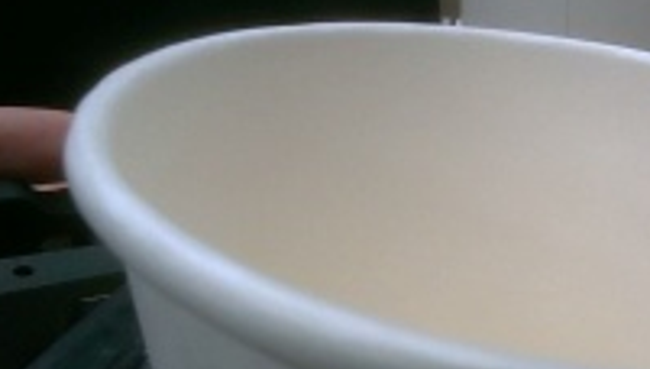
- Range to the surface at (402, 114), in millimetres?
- It's 94 millimetres away.
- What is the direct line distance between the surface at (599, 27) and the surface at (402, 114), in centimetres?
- Roughly 9.9 centimetres in a straight line.
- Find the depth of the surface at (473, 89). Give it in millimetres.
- That's 97 millimetres.
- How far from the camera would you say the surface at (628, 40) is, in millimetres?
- The depth is 167 millimetres.
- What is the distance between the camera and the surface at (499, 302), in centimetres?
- Somewhere near 9.9 centimetres.
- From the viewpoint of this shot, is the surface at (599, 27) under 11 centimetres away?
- No.
